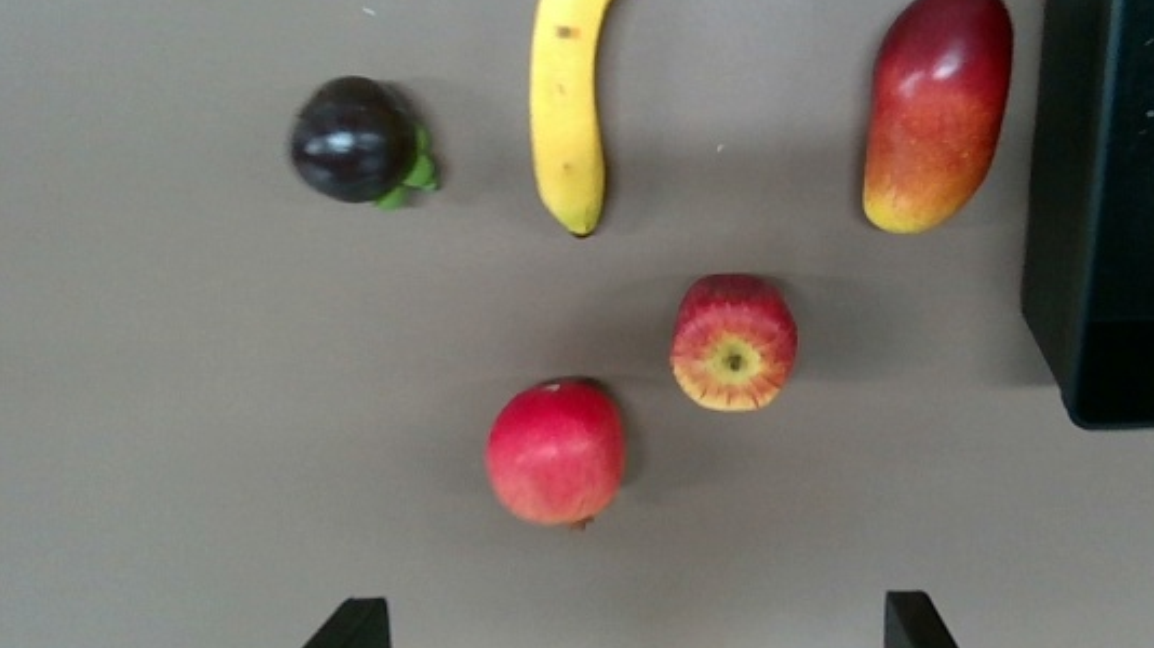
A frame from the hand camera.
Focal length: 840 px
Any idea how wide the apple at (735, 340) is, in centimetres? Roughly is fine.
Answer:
6
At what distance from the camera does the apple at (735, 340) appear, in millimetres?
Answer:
420
